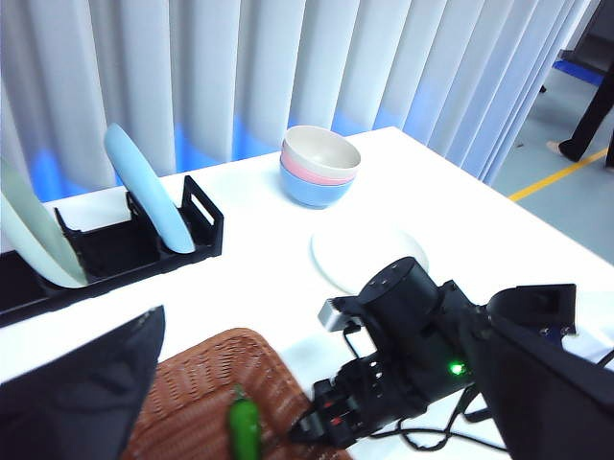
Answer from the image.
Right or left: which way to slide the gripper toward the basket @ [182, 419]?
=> Left
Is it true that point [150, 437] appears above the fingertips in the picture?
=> No
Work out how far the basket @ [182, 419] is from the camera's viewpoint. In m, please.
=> 0.05 m
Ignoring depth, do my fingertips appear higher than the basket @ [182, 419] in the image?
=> Yes
